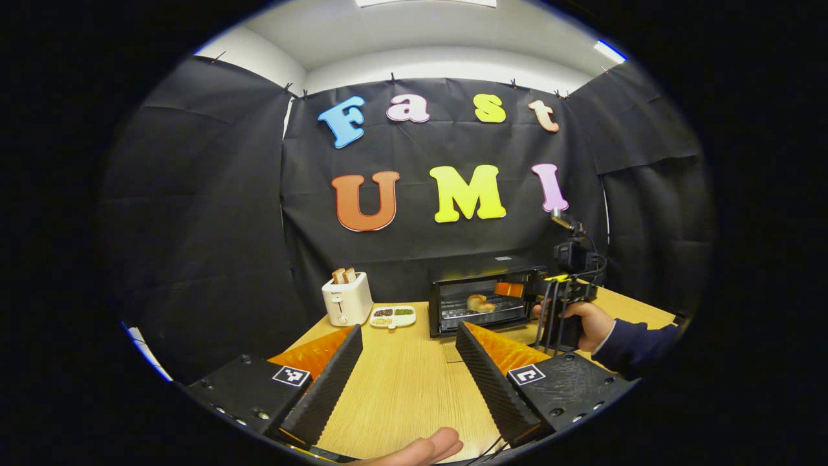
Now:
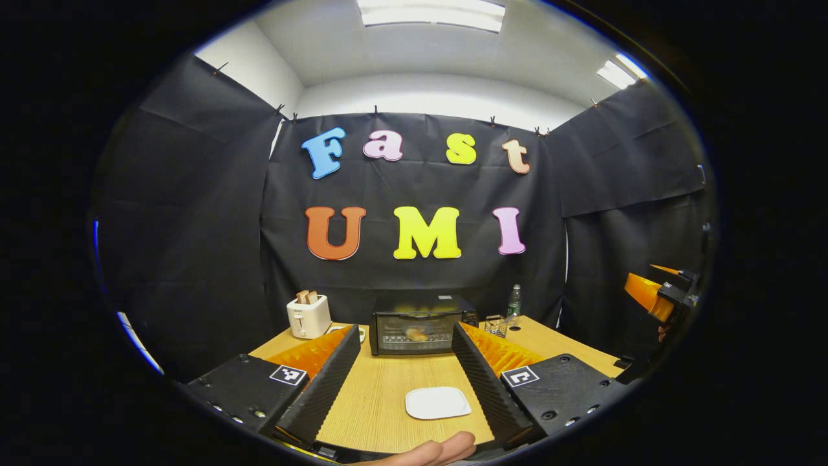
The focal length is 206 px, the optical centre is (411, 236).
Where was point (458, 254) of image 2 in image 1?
[503, 212]
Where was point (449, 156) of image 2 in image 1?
[478, 115]
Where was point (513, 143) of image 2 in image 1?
[538, 103]
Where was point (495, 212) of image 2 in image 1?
[534, 169]
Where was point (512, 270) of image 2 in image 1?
[558, 229]
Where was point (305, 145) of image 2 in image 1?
[322, 116]
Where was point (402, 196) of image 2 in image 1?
[436, 156]
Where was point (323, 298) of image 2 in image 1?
[362, 275]
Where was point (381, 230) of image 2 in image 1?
[418, 193]
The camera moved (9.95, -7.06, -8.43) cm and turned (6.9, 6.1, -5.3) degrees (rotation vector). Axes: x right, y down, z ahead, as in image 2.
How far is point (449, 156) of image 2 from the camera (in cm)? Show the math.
Same point in image 1: (478, 115)
Lens distortion: too large to triangulate
Depth by eye ≈ 108.9 cm
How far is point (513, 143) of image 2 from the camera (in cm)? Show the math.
Same point in image 1: (538, 103)
Lens distortion: too large to triangulate
Depth by eye ≈ 109.6 cm
